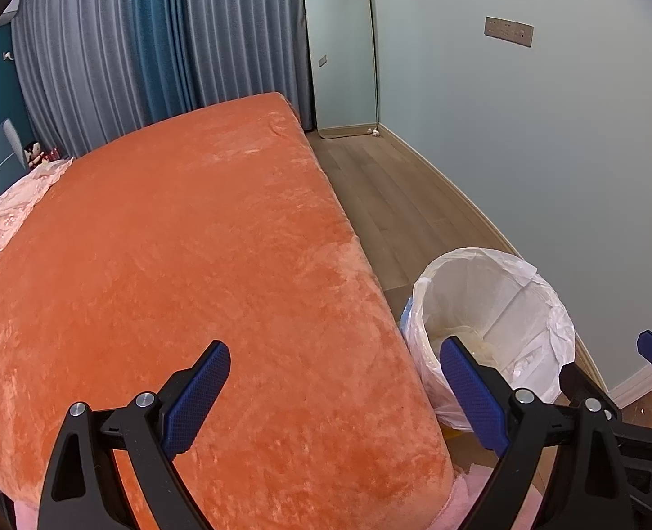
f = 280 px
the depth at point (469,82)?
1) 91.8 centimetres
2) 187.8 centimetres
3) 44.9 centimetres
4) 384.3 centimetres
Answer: 1)
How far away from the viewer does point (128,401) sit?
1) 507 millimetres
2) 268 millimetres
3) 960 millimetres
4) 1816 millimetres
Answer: 2)
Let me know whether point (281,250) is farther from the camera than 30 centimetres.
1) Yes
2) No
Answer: 1)
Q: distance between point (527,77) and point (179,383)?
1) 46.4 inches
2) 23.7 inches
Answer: 1)
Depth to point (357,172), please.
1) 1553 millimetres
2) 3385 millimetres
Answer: 1)
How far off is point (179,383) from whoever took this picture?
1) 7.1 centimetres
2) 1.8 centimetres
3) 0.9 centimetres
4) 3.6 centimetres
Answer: 1)
